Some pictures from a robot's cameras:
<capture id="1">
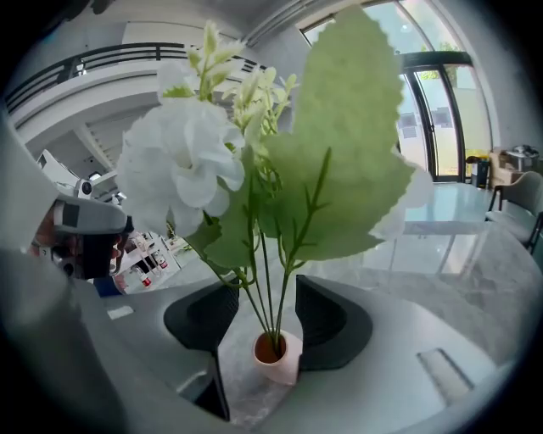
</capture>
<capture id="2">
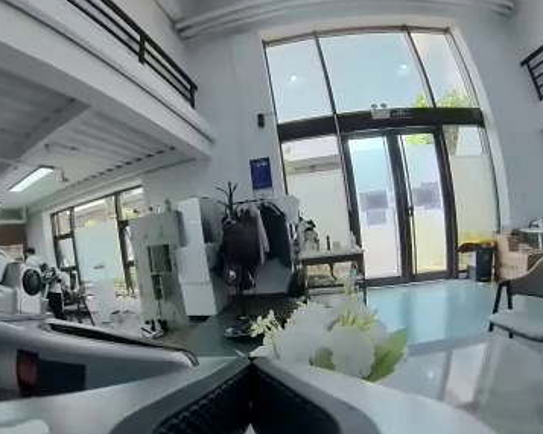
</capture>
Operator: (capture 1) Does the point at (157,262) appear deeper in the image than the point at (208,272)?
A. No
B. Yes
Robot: B. Yes
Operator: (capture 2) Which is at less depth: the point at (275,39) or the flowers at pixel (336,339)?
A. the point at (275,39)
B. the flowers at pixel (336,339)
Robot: B. the flowers at pixel (336,339)
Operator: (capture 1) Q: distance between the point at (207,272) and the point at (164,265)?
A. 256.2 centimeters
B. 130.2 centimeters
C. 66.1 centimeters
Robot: B. 130.2 centimeters
